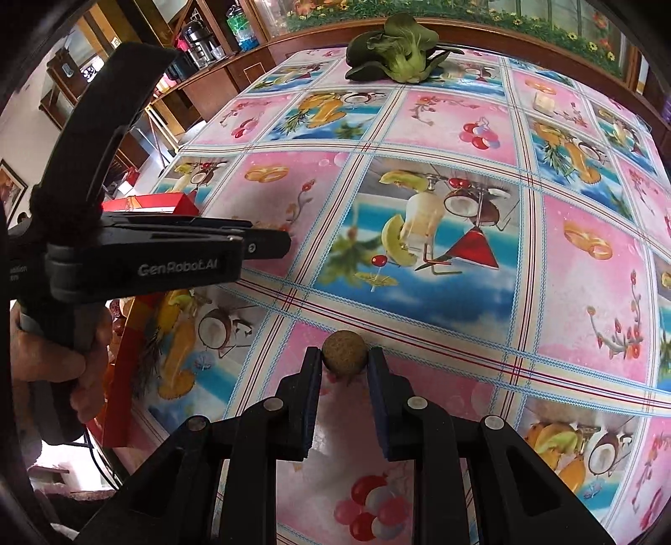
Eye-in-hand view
Need the camera-distance difference: the point at (378,144) minus the point at (328,304). (Unit: inches) Just the number.
1.9
Need the camera-distance difference: the point at (391,117) minus the point at (378,396). (Unit: inches) Just the number.
5.3
What depth does the camera see the point at (378,222) at? (Unit: inches) Just the number.
6.7
How far does the point at (478,123) lie from the point of view of this shot? (Unit: inches) Just the number.
7.6
What's the range from the camera to the point at (486,169)? (Unit: inches) Just the number.
6.6
